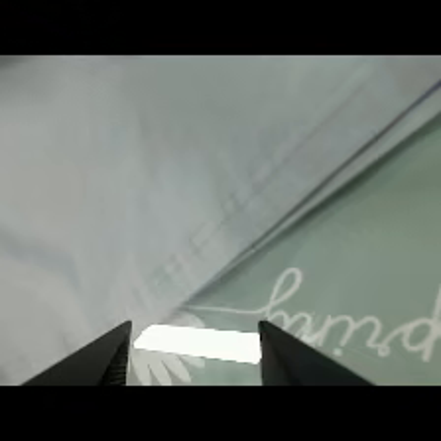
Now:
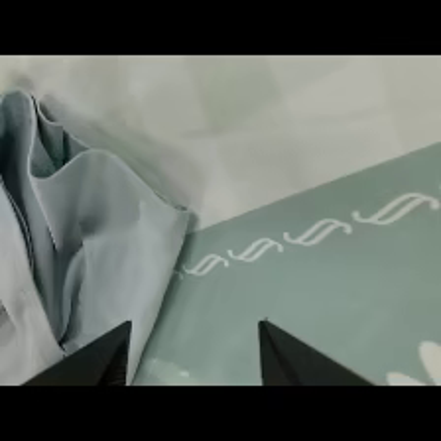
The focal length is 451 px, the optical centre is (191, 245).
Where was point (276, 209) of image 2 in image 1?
out of view
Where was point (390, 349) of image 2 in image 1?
out of view
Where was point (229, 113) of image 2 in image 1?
out of view
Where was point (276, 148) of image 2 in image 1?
out of view
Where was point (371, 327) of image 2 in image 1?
out of view
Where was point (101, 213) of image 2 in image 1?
out of view
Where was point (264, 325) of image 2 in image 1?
on the gripper
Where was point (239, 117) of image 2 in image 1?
out of view
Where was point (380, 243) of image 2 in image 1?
out of view
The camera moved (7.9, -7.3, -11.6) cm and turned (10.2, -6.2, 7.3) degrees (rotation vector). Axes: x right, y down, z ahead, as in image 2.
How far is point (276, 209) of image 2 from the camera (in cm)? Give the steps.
Same point in image 1: out of view, so can't triangulate
Depth by eye ≈ 20.5 cm
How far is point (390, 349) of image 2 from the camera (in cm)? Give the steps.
Same point in image 1: out of view, so can't triangulate
Depth by eye ≈ 19.1 cm
